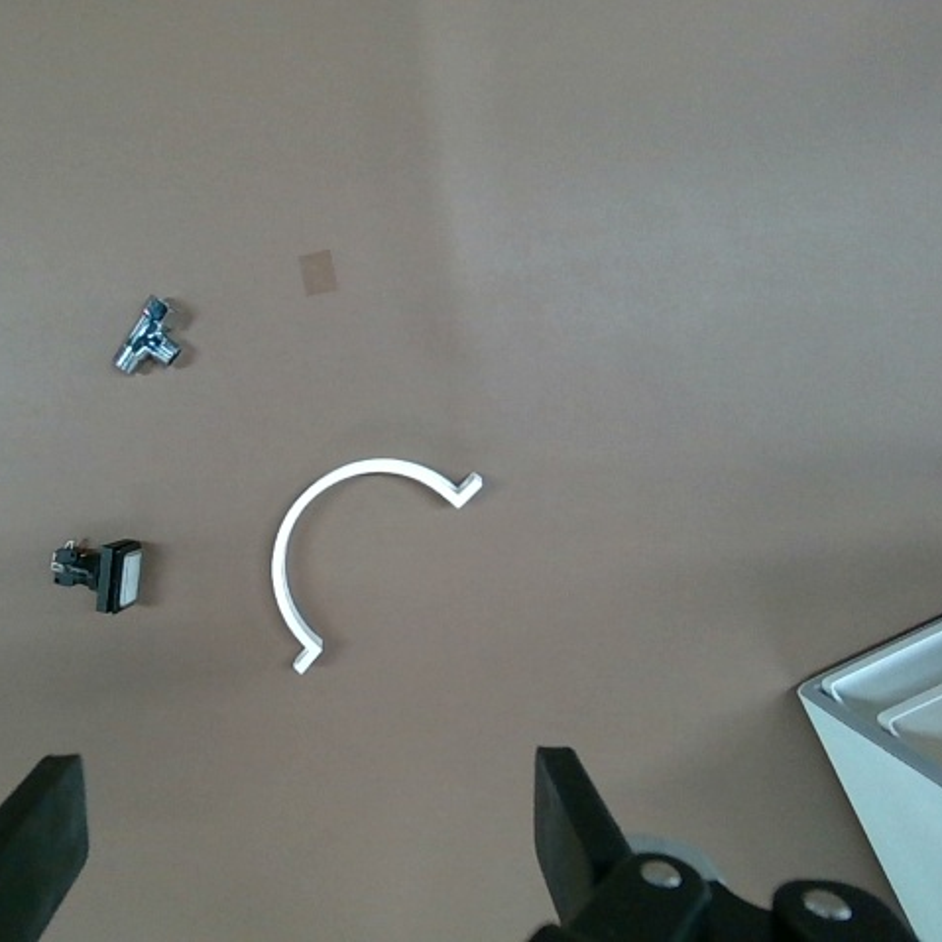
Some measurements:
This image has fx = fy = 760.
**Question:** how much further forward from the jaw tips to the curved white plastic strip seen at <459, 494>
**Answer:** Around 39.7 cm.

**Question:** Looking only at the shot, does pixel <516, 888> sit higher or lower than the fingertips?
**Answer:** Lower.

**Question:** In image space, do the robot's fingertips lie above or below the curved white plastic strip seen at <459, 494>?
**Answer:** Below.

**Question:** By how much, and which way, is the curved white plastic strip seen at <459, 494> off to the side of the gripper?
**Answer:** Right: 8.0 cm.

